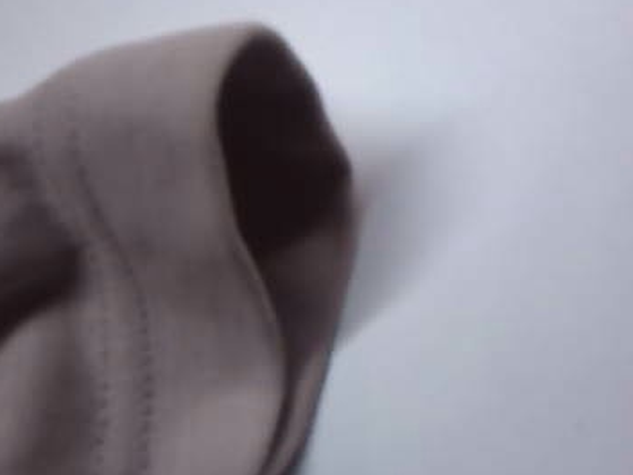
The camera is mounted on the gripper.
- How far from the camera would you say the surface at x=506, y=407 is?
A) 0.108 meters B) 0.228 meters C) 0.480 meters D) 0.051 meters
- A
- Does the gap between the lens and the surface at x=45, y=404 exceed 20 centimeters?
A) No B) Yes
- A
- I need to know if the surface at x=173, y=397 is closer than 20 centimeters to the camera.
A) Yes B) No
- A
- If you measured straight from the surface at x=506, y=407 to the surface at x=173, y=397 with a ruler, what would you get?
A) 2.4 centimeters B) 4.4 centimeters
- B
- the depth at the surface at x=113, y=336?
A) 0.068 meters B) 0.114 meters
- B
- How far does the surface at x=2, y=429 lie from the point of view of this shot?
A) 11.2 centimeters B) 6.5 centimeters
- A
